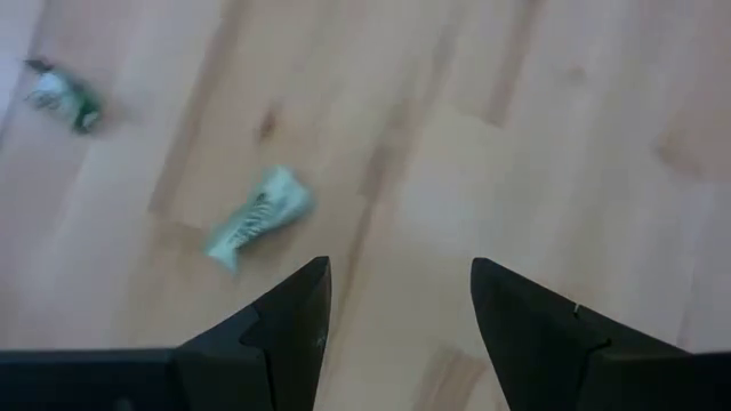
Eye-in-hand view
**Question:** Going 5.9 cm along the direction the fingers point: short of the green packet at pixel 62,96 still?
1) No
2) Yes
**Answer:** 2)

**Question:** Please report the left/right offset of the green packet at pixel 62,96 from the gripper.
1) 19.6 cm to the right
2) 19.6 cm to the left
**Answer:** 2)

